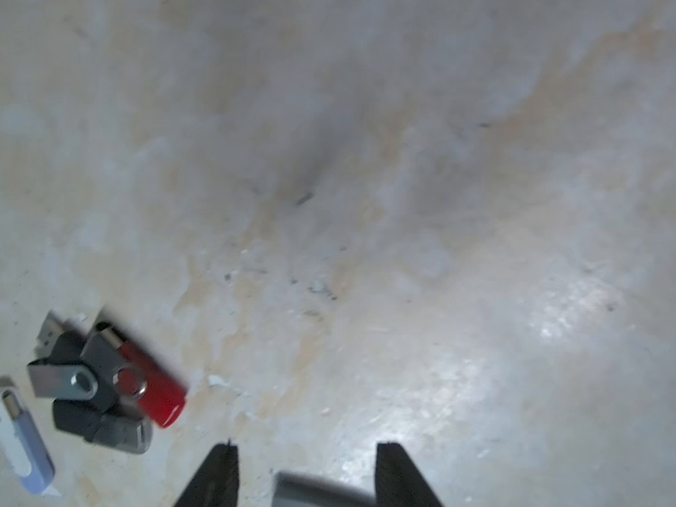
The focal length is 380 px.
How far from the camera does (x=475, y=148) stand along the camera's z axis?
135 mm

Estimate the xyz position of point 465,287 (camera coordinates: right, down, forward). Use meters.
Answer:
(0.045, 0.011, 0.144)

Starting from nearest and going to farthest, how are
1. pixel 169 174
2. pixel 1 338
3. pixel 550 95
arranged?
pixel 550 95
pixel 169 174
pixel 1 338

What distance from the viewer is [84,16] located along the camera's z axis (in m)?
0.142

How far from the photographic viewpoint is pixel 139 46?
5.57 inches

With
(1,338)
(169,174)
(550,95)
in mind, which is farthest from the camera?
(1,338)

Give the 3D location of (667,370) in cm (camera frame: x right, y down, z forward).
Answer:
(10.8, 3.7, 14.2)

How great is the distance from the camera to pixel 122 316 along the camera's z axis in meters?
0.169

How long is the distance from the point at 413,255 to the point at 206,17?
11.4 centimetres

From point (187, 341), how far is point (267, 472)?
0.069 m

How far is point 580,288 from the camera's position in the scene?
14.0 cm

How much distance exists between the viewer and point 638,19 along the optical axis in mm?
122

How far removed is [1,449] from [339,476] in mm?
207

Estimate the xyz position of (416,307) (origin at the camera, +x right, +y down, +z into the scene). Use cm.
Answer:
(2.9, 1.9, 14.8)

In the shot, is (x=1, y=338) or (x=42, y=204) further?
(x=1, y=338)

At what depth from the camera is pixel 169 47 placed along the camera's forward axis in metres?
0.140

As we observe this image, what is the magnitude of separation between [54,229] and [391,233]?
158mm

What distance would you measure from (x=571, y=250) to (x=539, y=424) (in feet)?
0.203

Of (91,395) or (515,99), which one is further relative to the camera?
(91,395)

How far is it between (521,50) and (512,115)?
1.8cm

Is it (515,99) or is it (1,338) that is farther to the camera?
(1,338)

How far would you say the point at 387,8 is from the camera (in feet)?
0.423

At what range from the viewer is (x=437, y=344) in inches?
5.91
